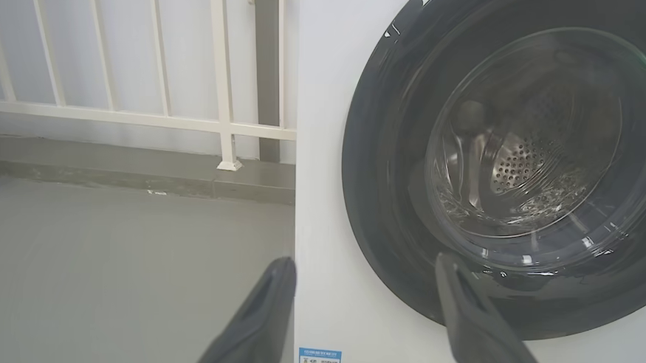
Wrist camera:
Camera-to-surface at [245, 227] range?
107.6cm

What is the depth value of the surface at [91, 191]?
122.8cm

the depth at the surface at [249, 49]?
111.9cm

